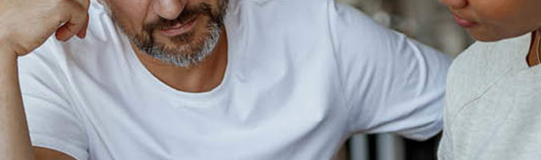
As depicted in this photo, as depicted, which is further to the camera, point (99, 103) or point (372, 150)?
point (372, 150)

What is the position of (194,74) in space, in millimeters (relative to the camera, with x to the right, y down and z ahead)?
(-111, -9, 1801)

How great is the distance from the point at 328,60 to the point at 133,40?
0.97 ft

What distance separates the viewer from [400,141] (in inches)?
161

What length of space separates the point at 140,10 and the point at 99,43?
139 mm

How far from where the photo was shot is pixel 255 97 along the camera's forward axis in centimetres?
179

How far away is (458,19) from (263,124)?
1.70ft

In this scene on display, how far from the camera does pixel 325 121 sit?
1.82 metres

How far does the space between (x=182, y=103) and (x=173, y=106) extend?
1cm

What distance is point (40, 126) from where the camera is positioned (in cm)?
167

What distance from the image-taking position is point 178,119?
177 cm

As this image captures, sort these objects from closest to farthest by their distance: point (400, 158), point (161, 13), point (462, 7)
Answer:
point (462, 7), point (161, 13), point (400, 158)

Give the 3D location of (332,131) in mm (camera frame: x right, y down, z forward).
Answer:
(93, 77, 1842)

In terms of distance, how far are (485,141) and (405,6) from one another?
407 cm

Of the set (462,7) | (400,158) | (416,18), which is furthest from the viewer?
(416,18)

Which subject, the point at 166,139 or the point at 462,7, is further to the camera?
the point at 166,139

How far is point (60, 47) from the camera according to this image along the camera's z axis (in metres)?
1.76

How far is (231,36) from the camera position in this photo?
1.85 metres

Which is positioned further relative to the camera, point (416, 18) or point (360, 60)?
point (416, 18)

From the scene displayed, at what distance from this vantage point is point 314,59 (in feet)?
6.03

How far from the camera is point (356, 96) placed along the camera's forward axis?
1.86 m

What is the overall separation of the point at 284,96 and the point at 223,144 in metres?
0.12

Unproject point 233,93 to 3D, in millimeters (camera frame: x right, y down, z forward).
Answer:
(-54, 20, 1800)
